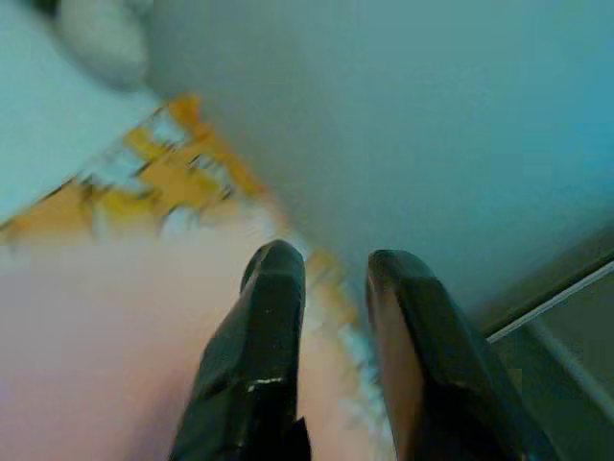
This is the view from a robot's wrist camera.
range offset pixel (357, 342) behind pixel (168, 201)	300 millimetres
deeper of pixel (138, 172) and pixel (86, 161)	pixel (138, 172)
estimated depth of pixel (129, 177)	728 millimetres
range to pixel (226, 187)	1029 millimetres
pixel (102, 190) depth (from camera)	635 millimetres
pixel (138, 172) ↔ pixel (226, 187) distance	291 millimetres
